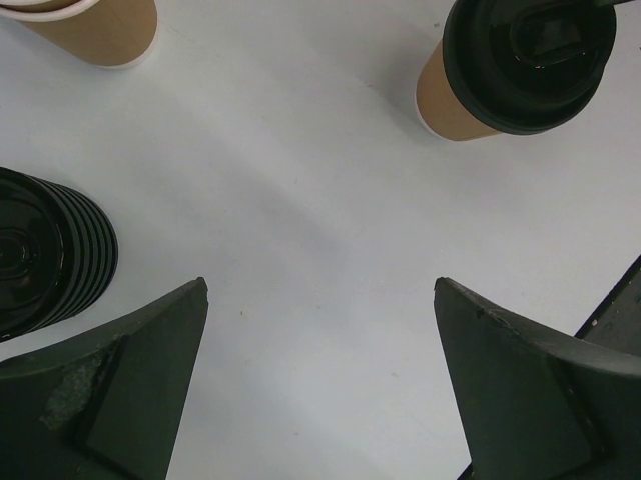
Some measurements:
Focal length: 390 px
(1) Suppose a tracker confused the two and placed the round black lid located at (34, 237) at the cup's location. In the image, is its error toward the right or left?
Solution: Right.
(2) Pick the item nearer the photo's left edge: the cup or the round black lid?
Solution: The round black lid.
